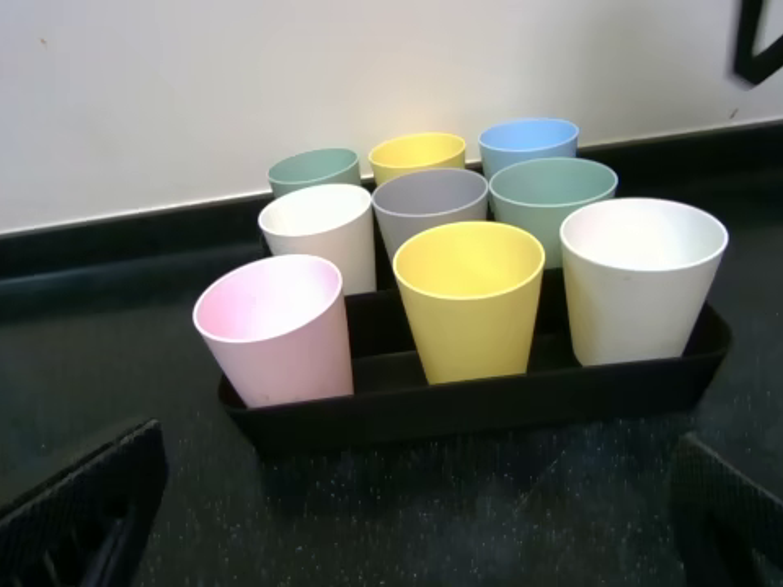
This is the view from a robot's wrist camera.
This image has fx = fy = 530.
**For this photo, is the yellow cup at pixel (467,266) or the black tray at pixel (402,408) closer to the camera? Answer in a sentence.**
It looks like the black tray is nearer.

